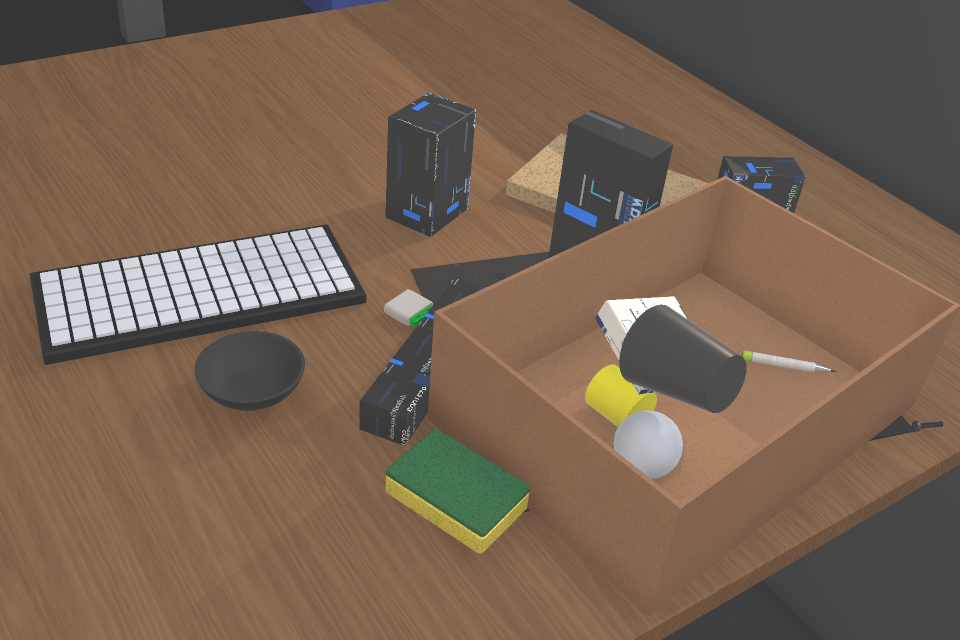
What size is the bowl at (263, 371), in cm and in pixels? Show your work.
True span ≈ 9.3 cm
Endpoints: (194, 371), (303, 371)
Span in pixels = 303 - 194 = 109 px
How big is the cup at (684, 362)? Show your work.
True span ≈ 9.8 cm
Endpoints: (627, 333), (739, 390)
Span in pixels = √((739 - 627)² + (390 - 333)²) = 126 px
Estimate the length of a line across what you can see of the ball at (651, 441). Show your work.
True span ≈ 5.5 cm
Endpoints: (624, 420), (677, 462)
Span in pixels = √((677 - 624)² + (462 - 420)²) = 68 px
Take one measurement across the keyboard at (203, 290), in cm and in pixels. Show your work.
True span ≈ 29.8 cm
Endpoints: (37, 319), (350, 266)
Span in pixels = √((350 - 37)² + (319 - 266)²) = 317 px
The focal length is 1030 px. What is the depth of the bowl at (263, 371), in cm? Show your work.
Distance from the camera = focal length × true span / span in pixels = 1030 × 9.3 / 109 = 87.9 cm
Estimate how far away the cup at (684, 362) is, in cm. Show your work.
Distance from the camera = focal length × true span / span in pixels = 1030 × 9.8 / 126 = 80.1 cm
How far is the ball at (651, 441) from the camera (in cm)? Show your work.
Distance from the camera = focal length × true span / span in pixels = 1030 × 5.5 / 68 = 83.3 cm
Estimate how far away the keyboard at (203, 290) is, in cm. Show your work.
Distance from the camera = focal length × true span / span in pixels = 1030 × 29.8 / 317 = 96.8 cm
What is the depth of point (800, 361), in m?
0.99
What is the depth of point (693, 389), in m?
0.79
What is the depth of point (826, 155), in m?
1.35
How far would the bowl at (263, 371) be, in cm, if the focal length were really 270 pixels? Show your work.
Distance from the camera = focal length × true span / span in pixels = 270 × 9.3 / 109 = 23.0 cm
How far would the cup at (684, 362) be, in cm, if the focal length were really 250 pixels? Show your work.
Distance from the camera = focal length × true span / span in pixels = 250 × 9.8 / 126 = 19.4 cm
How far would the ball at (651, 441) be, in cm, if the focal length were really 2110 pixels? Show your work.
Distance from the camera = focal length × true span / span in pixels = 2110 × 5.5 / 68 = 170.7 cm
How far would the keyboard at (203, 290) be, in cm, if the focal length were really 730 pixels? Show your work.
Distance from the camera = focal length × true span / span in pixels = 730 × 29.8 / 317 = 68.6 cm
